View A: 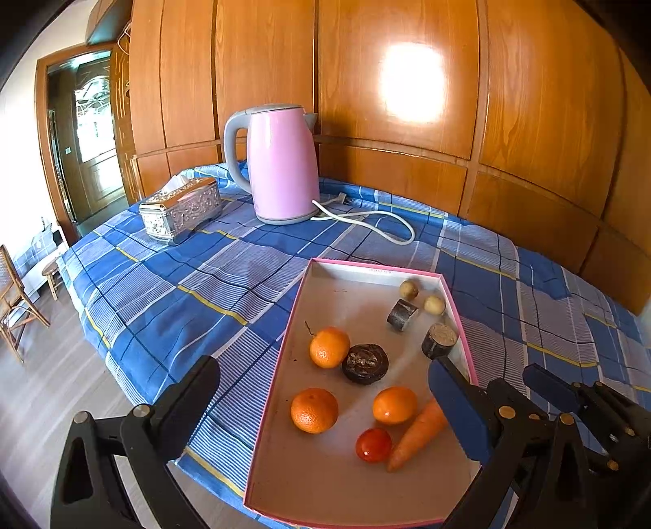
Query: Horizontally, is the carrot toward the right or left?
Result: right
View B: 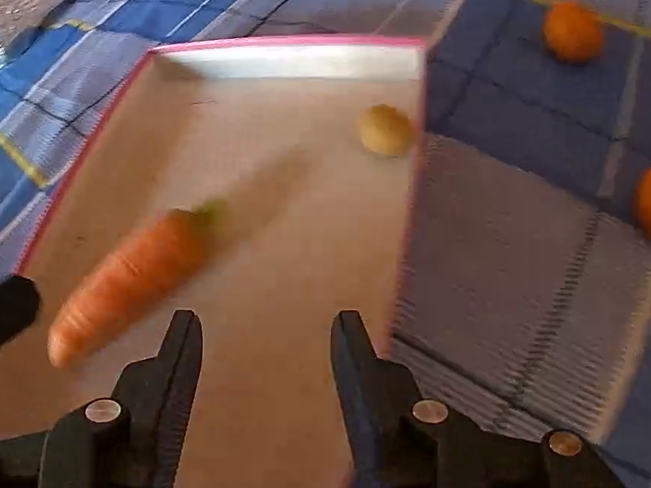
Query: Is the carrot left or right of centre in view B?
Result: left
